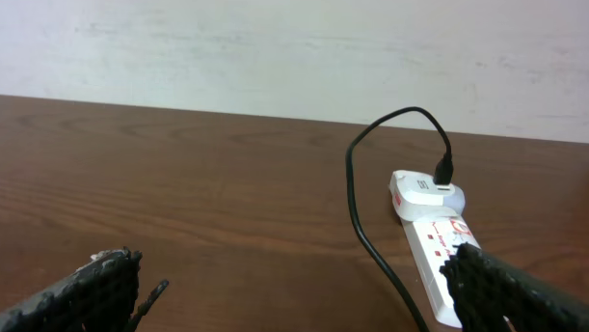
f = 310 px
est. distance the surface at (15,177) to the surface at (378,235): 46.6 cm
distant one of the surface at (171,21), the surface at (86,189): The surface at (171,21)
the surface at (23,140) depth from viewpoint: 48.2 cm
the surface at (38,322) depth (from camera): 6.0 cm
nearer the camera, the surface at (323,293) or the surface at (15,177): The surface at (323,293)
the surface at (378,235) depth (from camera): 35.0 cm
real distance the surface at (38,322) to the surface at (23,140): 57.2 cm
